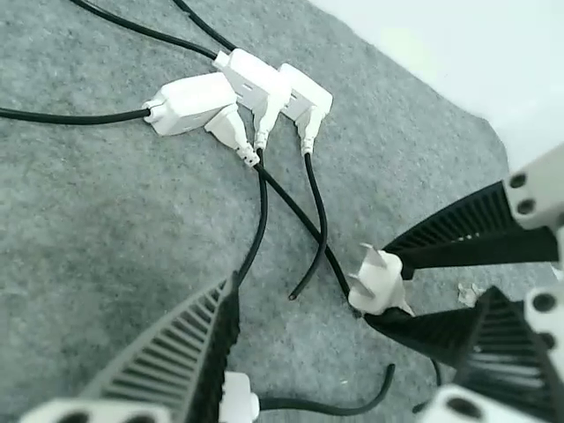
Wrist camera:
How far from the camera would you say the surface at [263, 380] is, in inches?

8.0 in

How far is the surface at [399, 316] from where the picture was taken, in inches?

5.8 in

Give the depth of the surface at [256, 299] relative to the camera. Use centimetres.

22.3 cm

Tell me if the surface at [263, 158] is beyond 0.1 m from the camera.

Yes

